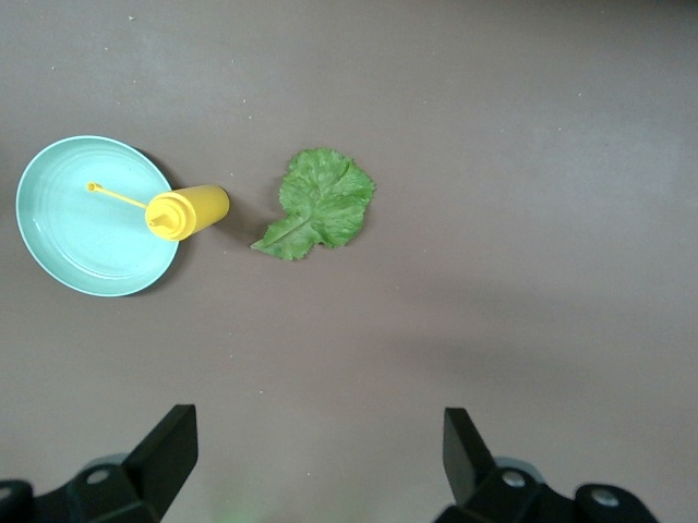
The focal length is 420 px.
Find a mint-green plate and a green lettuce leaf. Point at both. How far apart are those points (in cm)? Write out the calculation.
Mint-green plate: at (76, 234), depth ≈ 53.7 cm
Green lettuce leaf: at (319, 205), depth ≈ 53.2 cm
Gap across the image ≈ 31.3 cm
Depth gap = 53.7 - 53.2 = 0.5 cm
Distance = √(gap across the image² + depth gap²) = √(31.3² + 0.5²) = 31.3 cm
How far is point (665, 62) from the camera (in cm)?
50.9
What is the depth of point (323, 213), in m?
0.534
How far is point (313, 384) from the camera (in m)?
0.597
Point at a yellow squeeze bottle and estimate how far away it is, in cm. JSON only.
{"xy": [188, 211], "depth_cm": 40.2}
